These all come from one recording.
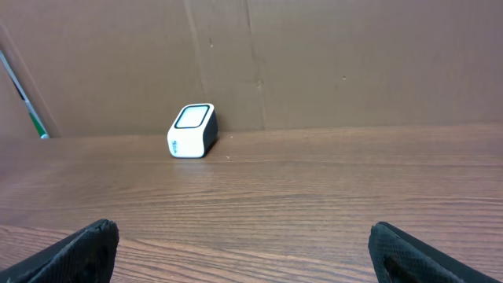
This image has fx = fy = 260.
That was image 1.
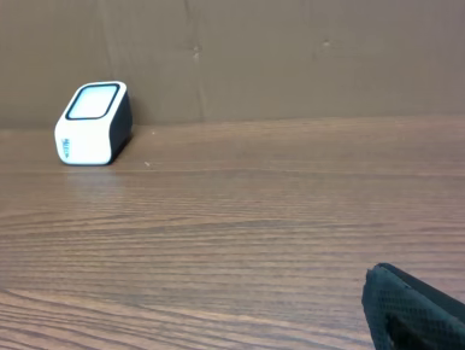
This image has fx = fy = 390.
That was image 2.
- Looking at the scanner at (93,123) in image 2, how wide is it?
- 12 cm
